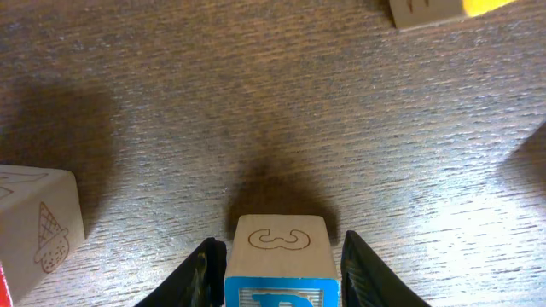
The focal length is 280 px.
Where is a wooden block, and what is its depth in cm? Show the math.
Position in the image: (281, 265)
Endpoints: (229, 260), (333, 260)
Size in pixels = 333 - 229 = 104 px
Physical size ~ 3.0 cm
Depth = focal length * physical size / size in pixels = 280 * 3.0 / 104 = 8.1 cm
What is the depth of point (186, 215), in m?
0.10
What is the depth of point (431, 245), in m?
0.10
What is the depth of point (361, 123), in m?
0.09
